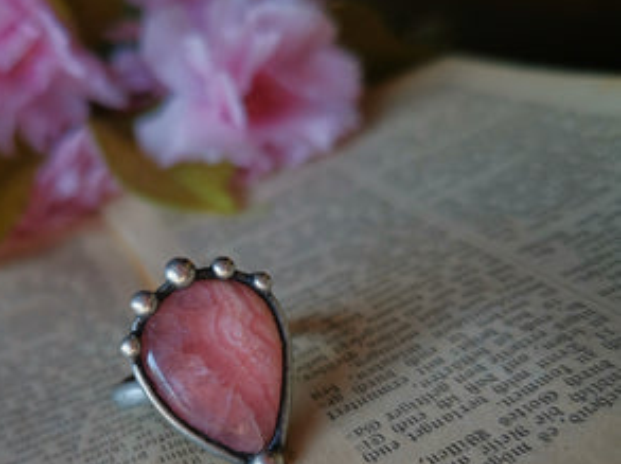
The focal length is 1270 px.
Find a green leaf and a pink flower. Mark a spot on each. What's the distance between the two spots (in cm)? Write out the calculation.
Green leaf: pixel (164, 179), depth ≈ 22.4 cm
Pink flower: pixel (5, 51), depth ≈ 22.3 cm
Offset across the image ≈ 3.6 cm
Depth offset = 22.4 - 22.3 = 0.1 cm
Straight-line distance = sqrt(offset across the image^2 + depth offset^2) = sqrt(3.6^2 + 0.1^2) = 3.6 cm
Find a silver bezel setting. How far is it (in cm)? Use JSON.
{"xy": [134, 354], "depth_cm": 17.0}
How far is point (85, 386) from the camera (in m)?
0.19
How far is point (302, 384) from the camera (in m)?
0.17
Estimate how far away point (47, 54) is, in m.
0.23
